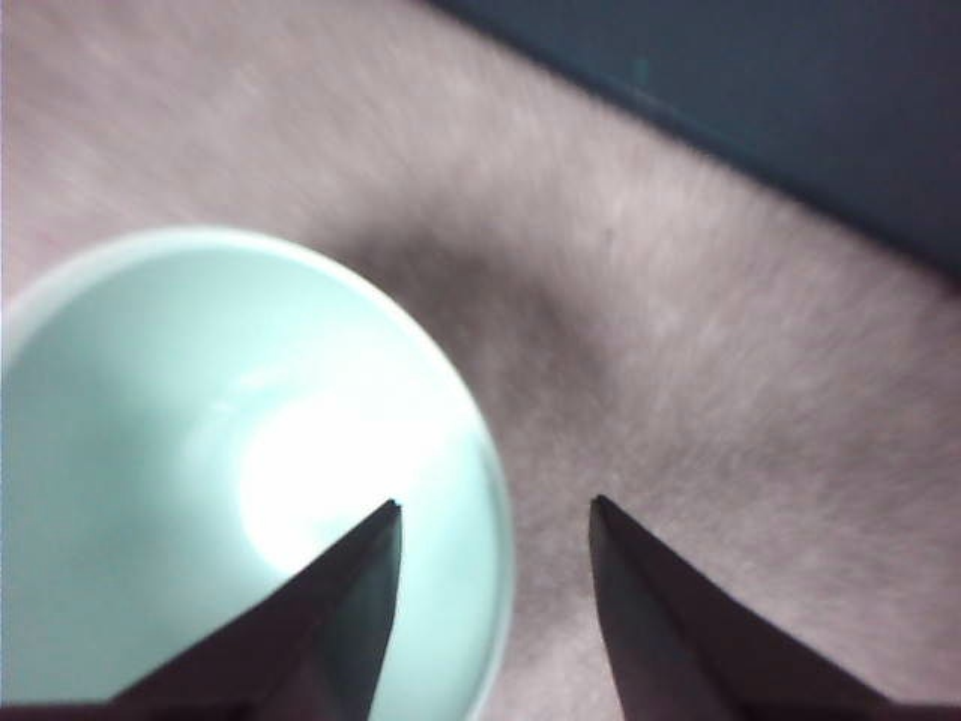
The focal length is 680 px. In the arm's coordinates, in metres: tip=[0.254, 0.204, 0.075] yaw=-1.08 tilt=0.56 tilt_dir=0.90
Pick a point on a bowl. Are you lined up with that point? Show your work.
Bowl: at (227, 481)
Going straight down, the gripper lands at: (511, 515)
Offset right in the image: about -0.084 m
Offset up in the image: about 0.004 m
Image right, in the arm's axes = (cos(yaw), sin(yaw)) = (cos(-1.08), sin(-1.08)) = (0.471, -0.882)
Image up, in the arm's axes = (-sin(yaw), cos(yaw)) = (0.882, 0.471)
Move = offset right * image right + offset up * image up = -0.084 * (0.471, -0.882) + 0.004 * (0.882, 0.471) = (-0.036, 0.076) m
New position = tip + move = (0.254, 0.204) + (-0.036, 0.076) = (0.218, 0.280) m
Distance to move = sqrt((-0.036)^2 + 0.076^2) = 0.084 m
Lined up (within 0.02 m)? 0.084 >= 0.02, so no
